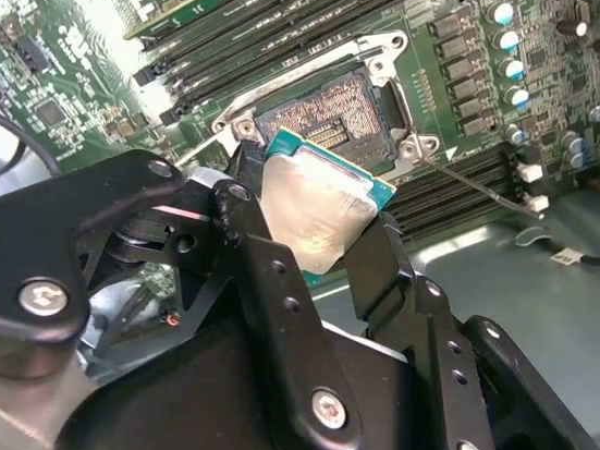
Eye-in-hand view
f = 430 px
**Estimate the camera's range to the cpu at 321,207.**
The cpu at 321,207 is at a depth of 14.4 centimeters.

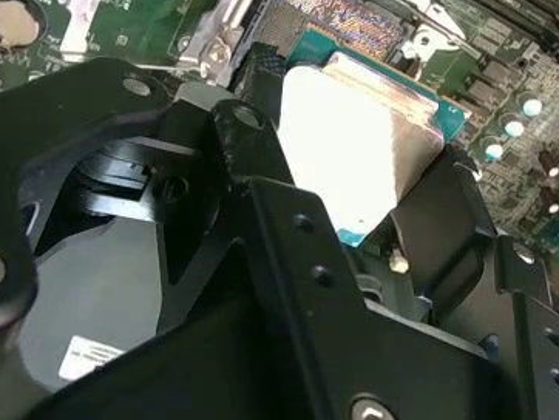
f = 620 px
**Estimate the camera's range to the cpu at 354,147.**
The cpu at 354,147 is at a depth of 14.4 centimeters.

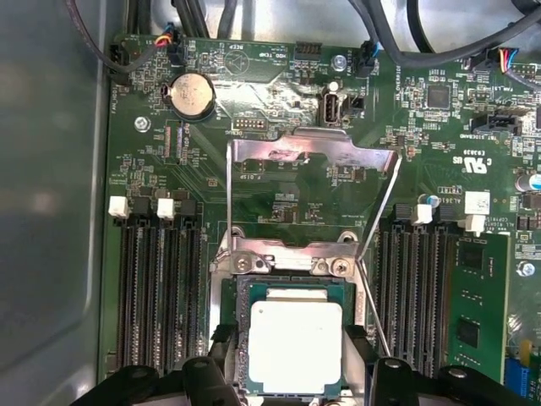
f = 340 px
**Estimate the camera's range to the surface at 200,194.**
The surface at 200,194 is at a depth of 16.3 centimeters.

